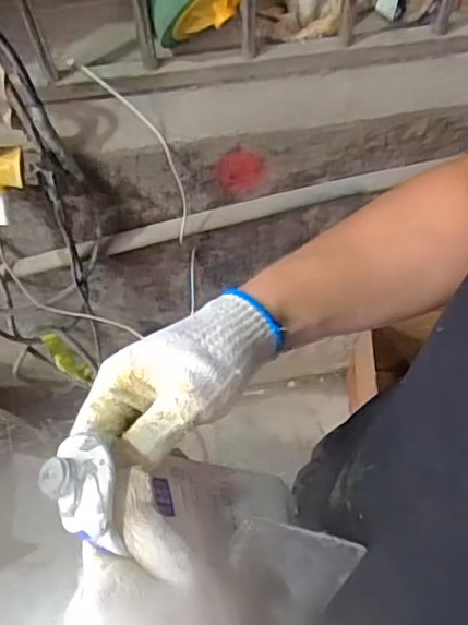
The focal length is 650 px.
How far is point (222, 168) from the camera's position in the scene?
880mm

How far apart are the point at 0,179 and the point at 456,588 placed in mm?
660

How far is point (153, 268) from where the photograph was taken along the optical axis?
3.482ft

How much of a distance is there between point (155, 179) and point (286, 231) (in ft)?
0.822

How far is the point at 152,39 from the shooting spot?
0.803 meters

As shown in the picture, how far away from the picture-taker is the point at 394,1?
84.8 centimetres

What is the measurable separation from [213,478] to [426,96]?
2.032 feet

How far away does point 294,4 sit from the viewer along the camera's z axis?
0.840 metres

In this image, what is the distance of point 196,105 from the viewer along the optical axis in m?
0.842

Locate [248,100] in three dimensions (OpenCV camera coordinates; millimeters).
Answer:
(20, -249, 848)

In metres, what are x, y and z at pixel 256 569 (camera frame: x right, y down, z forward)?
(0.013, 0.149, 0.358)

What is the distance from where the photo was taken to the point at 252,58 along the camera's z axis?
826 millimetres

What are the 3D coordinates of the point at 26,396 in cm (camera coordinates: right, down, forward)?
(-41.3, 17.7, 132.3)

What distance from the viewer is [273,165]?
88.9 cm

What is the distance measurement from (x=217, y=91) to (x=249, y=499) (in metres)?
0.572

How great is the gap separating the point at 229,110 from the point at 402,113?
0.212m

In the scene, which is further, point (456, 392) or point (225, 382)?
point (225, 382)

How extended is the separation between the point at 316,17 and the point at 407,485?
0.668 meters

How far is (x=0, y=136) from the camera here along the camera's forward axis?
0.845 meters
